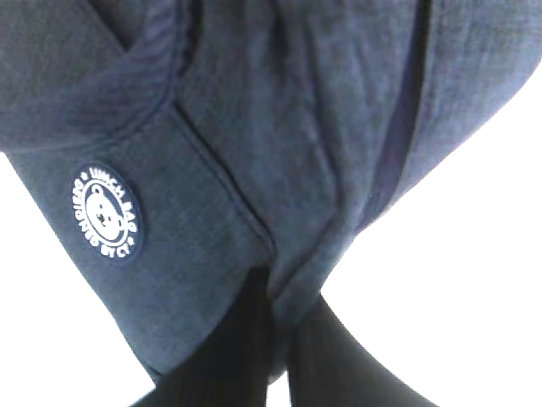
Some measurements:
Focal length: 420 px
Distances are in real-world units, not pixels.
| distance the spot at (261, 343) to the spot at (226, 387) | 1.7 centimeters |
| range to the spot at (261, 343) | 8.2 centimeters |
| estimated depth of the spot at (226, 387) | 6.5 centimeters |
